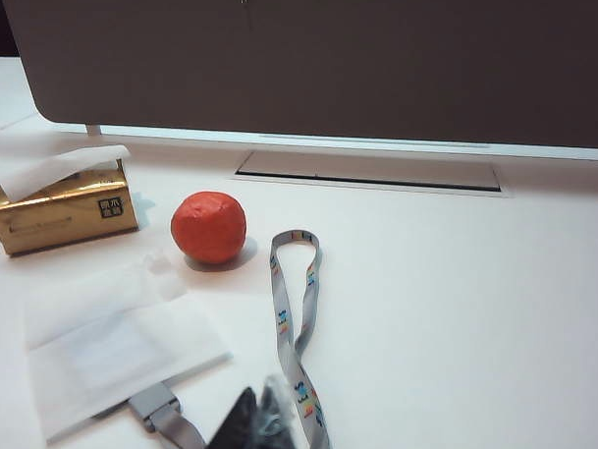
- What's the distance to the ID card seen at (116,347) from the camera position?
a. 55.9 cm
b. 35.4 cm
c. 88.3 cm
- b.
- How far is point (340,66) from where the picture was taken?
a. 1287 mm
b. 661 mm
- b.
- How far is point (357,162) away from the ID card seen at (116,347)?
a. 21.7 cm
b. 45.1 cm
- b.
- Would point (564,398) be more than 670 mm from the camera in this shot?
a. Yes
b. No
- b.
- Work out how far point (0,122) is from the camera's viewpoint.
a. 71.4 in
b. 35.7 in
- b.
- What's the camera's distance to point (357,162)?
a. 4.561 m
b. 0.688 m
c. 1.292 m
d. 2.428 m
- b.
